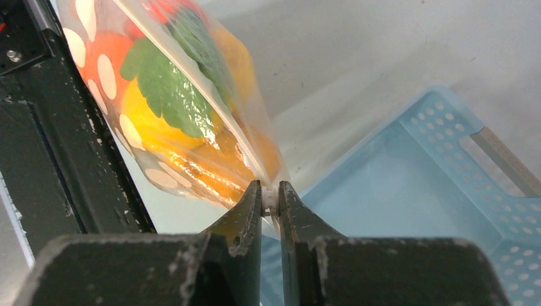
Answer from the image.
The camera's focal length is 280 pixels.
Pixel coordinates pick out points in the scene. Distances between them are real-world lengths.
The straight-line distance between pixel (205, 44) and pixel (423, 46) is 33.1 cm.
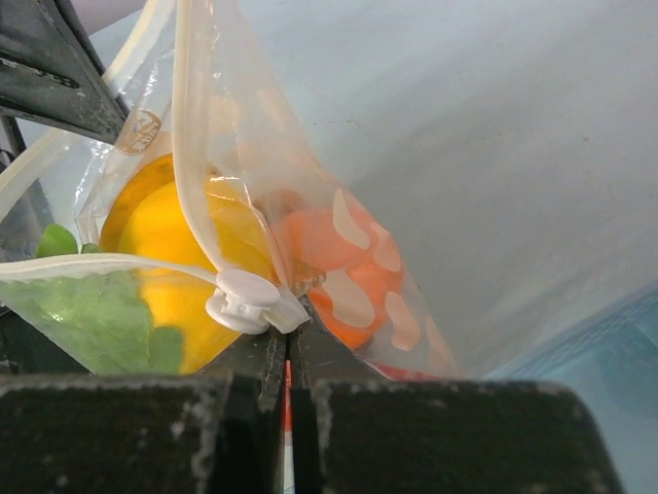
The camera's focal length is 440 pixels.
The straight-line distance between pixel (332, 51) and pixel (404, 45) is 8.0 cm.
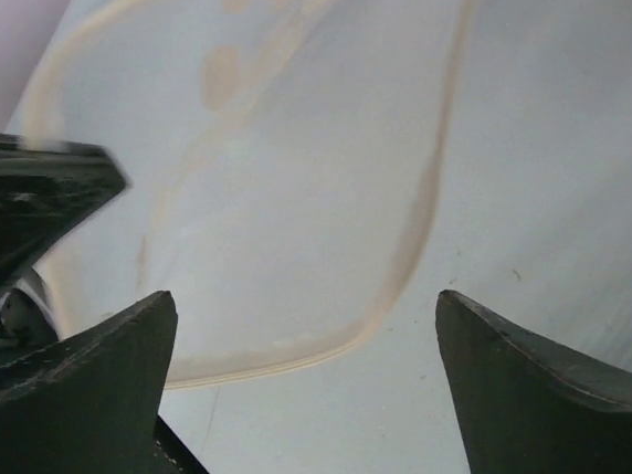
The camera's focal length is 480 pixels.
The straight-line distance between pixel (297, 334) and pixel (543, 463) is 26.3 cm.
